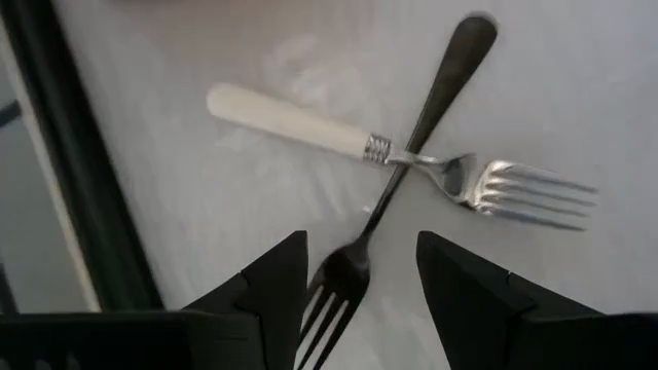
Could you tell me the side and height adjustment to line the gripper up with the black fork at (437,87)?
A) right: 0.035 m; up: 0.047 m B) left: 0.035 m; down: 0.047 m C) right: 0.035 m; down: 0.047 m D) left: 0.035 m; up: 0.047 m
A
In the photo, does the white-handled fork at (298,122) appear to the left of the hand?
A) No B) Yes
B
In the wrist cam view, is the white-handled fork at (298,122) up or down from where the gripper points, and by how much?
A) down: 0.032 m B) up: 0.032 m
B
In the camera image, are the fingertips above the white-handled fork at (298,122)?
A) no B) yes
A
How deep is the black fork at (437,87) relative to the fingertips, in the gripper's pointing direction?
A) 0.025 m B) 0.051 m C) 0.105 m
B
